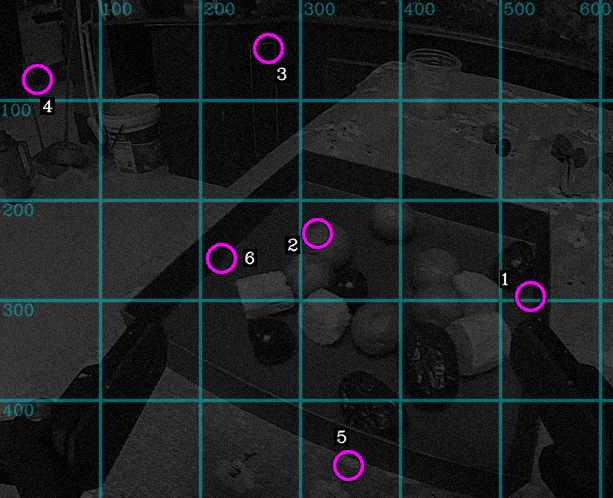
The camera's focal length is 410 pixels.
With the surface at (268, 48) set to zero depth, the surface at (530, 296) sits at -113.9 centimetres.
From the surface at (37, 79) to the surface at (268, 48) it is 321.8 centimetres.
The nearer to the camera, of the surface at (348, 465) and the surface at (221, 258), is the surface at (348, 465).
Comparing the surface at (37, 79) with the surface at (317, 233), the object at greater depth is the surface at (37, 79).
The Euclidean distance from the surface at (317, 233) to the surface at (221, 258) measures 7.6 centimetres.
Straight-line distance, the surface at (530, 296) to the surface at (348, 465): 18.1 centimetres.
